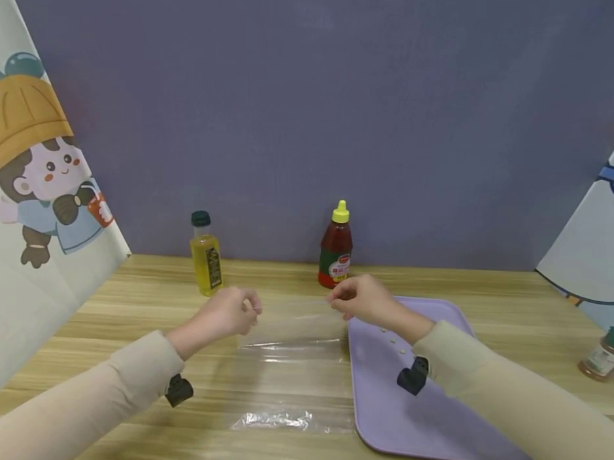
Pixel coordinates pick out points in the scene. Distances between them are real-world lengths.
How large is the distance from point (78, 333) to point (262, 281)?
355mm

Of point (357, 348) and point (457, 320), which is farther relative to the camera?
point (457, 320)

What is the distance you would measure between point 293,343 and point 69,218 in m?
0.497

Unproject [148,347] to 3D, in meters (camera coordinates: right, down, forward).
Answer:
(-0.167, 0.138, 0.309)

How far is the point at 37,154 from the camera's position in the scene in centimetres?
47.7

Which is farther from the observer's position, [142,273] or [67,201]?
[142,273]

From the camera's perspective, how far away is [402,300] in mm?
636

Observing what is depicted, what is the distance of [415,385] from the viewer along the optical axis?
385 millimetres

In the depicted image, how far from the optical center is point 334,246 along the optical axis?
0.626 meters

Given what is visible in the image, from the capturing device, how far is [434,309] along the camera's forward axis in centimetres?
61.3

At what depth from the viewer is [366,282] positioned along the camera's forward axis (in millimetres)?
439

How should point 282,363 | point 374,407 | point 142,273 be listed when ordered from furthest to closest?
1. point 142,273
2. point 282,363
3. point 374,407

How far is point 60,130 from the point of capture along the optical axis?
0.519 meters

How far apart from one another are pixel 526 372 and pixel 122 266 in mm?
763

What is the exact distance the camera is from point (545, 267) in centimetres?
75.5

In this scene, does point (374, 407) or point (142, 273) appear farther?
point (142, 273)

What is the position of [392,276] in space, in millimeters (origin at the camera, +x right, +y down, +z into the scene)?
(204, 123, 746)

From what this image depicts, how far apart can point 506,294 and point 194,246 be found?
25.89 inches

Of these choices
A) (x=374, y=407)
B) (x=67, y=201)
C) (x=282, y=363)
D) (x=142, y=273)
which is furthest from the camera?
(x=142, y=273)

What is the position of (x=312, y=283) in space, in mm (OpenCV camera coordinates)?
(12, 133, 680)

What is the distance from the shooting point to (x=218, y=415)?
40.6 cm

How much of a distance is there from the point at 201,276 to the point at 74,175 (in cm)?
32.5

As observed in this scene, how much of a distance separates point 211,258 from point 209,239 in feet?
0.148
